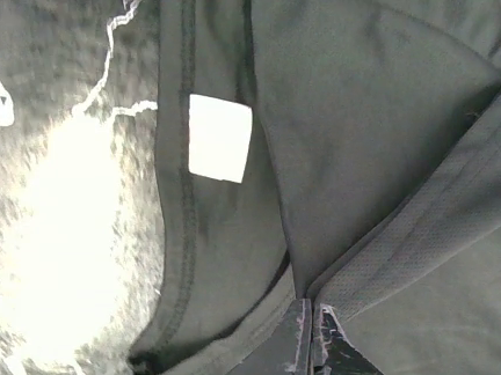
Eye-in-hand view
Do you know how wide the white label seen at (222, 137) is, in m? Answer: Somewhere near 0.025 m.
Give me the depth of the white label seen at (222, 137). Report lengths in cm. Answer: Roughly 19.0 cm.
